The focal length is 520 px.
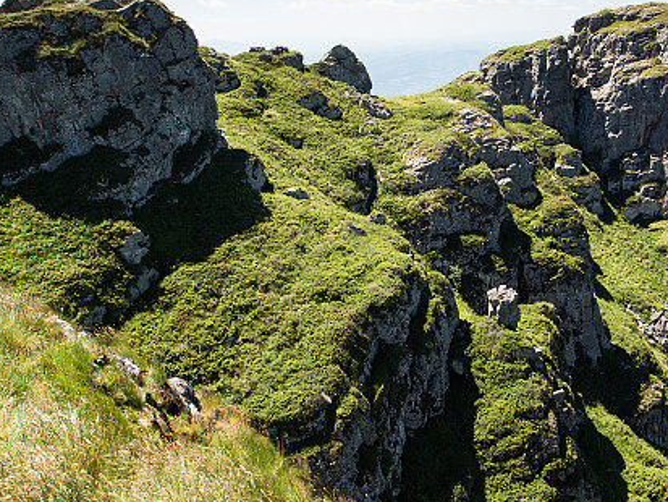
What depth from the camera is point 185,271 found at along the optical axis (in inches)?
1184

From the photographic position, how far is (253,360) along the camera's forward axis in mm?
25622

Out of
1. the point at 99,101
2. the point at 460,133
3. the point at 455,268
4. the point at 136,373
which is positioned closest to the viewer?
the point at 136,373

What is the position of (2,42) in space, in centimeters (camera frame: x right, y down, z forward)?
(-1773, -1161, 3092)

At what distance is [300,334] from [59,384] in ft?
61.3

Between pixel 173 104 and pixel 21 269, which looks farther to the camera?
pixel 173 104

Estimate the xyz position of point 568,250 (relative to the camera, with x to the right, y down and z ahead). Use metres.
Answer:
(23.26, -0.07, 48.70)

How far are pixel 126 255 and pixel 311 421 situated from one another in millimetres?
13397

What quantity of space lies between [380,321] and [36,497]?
23.8 metres

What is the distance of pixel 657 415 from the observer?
4023cm

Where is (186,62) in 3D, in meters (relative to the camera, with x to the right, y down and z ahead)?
(-9.99, -13.37, 37.47)

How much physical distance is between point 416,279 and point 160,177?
17162mm

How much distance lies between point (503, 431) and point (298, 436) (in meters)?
12.7

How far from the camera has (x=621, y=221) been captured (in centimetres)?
6809

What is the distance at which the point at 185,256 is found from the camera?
30.9 meters

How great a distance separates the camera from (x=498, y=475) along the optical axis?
27.8 meters

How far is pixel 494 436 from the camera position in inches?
1144

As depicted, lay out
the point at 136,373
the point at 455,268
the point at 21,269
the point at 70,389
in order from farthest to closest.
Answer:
the point at 455,268 > the point at 21,269 > the point at 136,373 > the point at 70,389

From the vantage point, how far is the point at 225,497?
19.4 ft

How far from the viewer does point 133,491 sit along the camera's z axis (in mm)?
5434

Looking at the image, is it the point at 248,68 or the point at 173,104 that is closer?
the point at 173,104

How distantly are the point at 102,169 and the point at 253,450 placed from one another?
2827 centimetres

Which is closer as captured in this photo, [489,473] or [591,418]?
[489,473]
